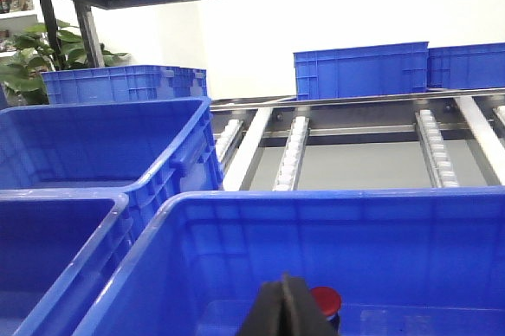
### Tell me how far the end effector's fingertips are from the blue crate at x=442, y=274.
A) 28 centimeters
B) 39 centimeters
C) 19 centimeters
B

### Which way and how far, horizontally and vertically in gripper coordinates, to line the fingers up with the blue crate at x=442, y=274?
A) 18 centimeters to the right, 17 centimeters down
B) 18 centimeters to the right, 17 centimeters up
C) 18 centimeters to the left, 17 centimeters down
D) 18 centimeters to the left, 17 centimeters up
A

